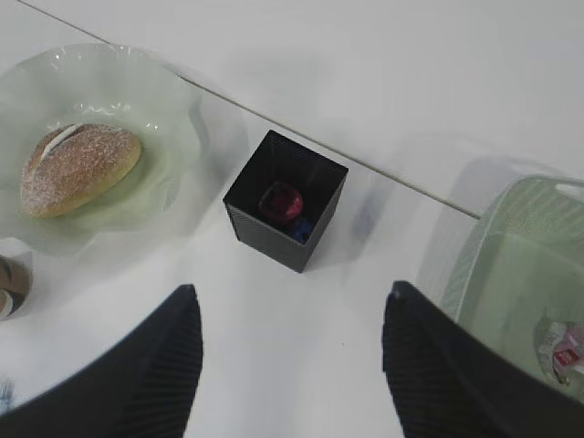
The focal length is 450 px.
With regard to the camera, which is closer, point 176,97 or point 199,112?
point 176,97

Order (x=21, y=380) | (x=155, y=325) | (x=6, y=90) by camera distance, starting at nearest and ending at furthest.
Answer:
1. (x=155, y=325)
2. (x=21, y=380)
3. (x=6, y=90)

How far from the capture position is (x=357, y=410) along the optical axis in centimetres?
38.3

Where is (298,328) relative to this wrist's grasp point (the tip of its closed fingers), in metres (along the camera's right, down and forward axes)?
(0.006, 0.089, 0.285)

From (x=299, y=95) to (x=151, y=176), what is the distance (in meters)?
0.18

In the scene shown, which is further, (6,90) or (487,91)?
(487,91)

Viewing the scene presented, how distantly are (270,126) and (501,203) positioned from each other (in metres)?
0.24

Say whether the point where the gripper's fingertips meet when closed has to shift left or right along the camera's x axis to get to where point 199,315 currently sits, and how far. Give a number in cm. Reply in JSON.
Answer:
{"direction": "left", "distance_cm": 2.3}

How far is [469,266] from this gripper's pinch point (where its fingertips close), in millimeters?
270

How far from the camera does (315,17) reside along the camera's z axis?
0.53 m

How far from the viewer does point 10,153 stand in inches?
17.17

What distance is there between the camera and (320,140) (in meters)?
0.47

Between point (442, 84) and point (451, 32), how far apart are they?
73 millimetres

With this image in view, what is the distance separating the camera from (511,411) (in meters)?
0.06

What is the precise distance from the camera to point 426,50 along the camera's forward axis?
513 millimetres

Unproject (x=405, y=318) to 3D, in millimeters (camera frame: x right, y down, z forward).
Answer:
(25, 26, 99)

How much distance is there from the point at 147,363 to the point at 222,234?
1.177 ft

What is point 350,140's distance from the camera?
1.552 feet

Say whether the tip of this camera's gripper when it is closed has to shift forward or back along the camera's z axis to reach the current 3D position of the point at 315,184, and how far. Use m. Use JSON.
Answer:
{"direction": "forward", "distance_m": 0.271}

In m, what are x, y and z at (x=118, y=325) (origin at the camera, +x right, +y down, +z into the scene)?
(-0.158, 0.112, 0.407)

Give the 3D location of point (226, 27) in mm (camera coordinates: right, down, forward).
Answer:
(-78, -202, 523)

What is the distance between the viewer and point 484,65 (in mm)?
506

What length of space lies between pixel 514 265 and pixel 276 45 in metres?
0.34

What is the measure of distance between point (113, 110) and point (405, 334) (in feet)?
1.48

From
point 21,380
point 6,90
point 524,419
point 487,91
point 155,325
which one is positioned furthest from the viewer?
point 487,91

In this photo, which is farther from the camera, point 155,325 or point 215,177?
point 215,177

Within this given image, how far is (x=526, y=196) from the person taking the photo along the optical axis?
376 mm
